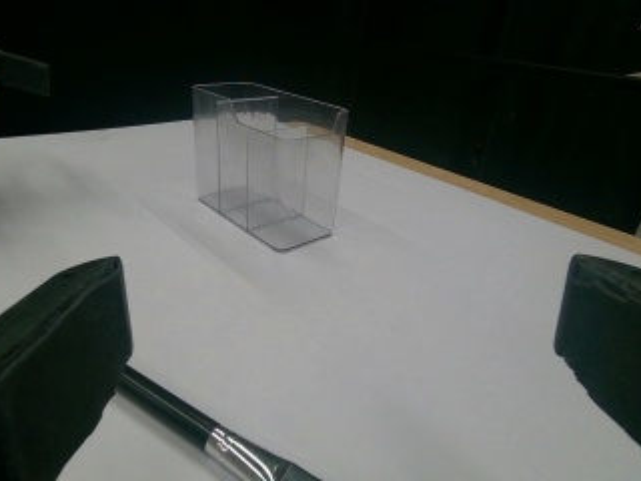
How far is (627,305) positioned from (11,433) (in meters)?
0.091

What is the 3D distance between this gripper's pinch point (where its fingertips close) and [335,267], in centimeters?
20.8

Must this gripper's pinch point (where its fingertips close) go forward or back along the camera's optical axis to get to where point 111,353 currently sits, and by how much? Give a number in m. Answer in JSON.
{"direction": "back", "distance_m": 0.037}

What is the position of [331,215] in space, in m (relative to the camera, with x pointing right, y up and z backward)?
(0.009, 0.020, -0.349)

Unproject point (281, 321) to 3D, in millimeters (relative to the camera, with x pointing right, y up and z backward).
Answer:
(-23, -49, -260)

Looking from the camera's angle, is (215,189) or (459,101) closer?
(215,189)

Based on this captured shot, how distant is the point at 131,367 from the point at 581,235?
398 mm

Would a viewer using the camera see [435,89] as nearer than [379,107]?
Yes

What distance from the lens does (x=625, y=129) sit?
5.563 ft

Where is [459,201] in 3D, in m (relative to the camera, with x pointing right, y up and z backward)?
(0.144, 0.040, -0.456)

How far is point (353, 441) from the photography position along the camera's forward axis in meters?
0.193

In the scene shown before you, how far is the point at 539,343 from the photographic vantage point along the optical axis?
0.871 ft

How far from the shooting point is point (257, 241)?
343 mm

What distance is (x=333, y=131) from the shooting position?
0.310 meters

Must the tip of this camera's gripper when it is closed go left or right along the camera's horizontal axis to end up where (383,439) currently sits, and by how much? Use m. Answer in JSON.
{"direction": "right", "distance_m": 0.024}

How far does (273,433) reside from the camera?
0.631 feet

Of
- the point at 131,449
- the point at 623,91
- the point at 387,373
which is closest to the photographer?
the point at 131,449

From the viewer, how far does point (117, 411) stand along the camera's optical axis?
0.192 metres

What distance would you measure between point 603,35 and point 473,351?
6.021 feet

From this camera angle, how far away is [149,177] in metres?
0.440

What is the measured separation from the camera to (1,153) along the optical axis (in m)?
0.460

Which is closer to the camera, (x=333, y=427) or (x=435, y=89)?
(x=333, y=427)

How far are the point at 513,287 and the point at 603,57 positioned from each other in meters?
1.748

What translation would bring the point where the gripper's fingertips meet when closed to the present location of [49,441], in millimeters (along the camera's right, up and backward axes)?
(-43, -22, 53)

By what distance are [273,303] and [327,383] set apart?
0.234 ft

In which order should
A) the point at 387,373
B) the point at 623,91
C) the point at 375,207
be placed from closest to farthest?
the point at 387,373 < the point at 375,207 < the point at 623,91

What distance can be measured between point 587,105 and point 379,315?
1.840 metres
